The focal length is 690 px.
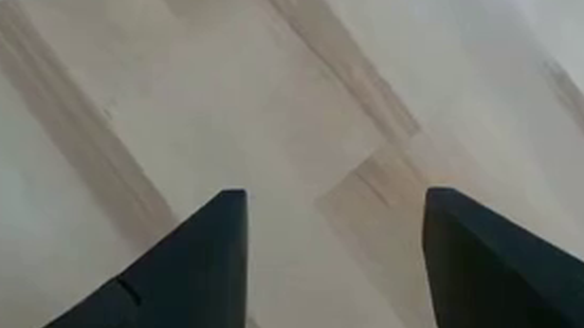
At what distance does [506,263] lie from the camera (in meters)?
0.080

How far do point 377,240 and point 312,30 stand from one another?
3.43 inches

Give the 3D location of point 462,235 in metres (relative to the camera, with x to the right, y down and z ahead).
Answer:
(0.022, 0.009, 0.091)

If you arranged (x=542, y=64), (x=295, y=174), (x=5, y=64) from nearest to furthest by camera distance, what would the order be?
(x=5, y=64)
(x=295, y=174)
(x=542, y=64)

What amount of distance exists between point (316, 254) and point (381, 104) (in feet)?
0.218

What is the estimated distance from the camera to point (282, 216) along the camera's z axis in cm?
26.2

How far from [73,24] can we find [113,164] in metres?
0.054

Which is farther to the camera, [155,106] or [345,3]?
[345,3]

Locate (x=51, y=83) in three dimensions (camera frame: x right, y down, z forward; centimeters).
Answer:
(-8.7, -2.9, 24.6)

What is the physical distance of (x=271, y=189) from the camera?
26.2cm

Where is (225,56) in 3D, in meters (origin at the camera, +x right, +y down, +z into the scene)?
(-0.026, -0.042, 0.265)

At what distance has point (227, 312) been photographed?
8.3cm

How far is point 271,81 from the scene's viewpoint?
0.269 m

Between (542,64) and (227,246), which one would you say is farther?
(542,64)

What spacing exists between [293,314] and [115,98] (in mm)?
102

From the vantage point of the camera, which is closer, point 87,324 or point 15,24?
point 87,324

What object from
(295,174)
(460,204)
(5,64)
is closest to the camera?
(460,204)

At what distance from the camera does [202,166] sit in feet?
0.840

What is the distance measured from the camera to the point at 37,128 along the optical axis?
242mm

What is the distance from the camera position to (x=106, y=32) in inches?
9.99

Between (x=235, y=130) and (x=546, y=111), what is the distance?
13.9 cm

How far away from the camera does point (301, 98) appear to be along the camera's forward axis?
271 millimetres

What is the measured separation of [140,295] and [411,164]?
0.220 m
